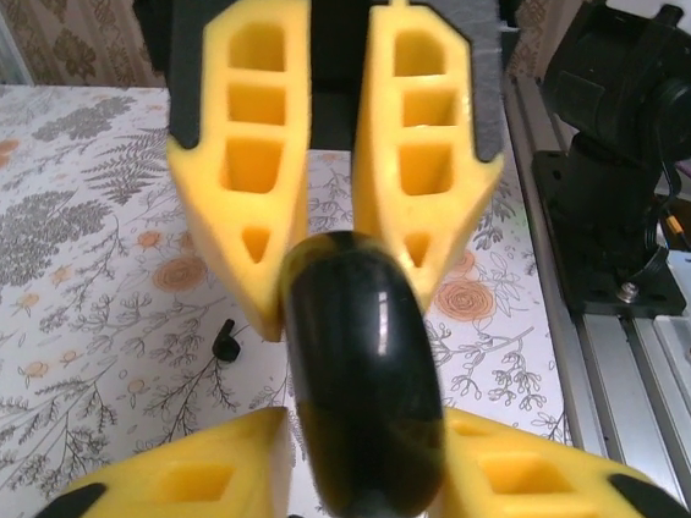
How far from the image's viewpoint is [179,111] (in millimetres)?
87

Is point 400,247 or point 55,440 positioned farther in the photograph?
point 55,440

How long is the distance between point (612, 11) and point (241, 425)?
1.019 ft

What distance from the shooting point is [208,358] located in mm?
289

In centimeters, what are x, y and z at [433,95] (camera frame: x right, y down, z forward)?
(1.7, -3.2, 9.3)

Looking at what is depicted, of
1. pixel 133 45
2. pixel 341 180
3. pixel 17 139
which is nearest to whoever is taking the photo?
pixel 341 180

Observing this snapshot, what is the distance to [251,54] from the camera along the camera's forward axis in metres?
0.096

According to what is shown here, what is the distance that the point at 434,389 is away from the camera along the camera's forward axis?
63mm

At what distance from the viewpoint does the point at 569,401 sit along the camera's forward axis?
0.843 feet

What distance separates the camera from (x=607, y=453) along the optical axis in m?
0.237

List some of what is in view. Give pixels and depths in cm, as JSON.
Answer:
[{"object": "aluminium rail", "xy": [618, 363], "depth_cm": 27.4}, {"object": "tiny black earbud", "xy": [226, 342], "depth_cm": 28.8}]

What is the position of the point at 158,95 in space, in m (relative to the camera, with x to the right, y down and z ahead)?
(-0.242, -0.211, 0.612)

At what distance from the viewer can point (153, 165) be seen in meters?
0.474

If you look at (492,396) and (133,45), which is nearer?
(492,396)

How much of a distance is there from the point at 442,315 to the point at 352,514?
0.818ft

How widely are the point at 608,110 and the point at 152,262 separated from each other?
1.064 ft

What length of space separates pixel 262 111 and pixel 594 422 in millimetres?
241

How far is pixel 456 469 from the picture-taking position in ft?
0.217
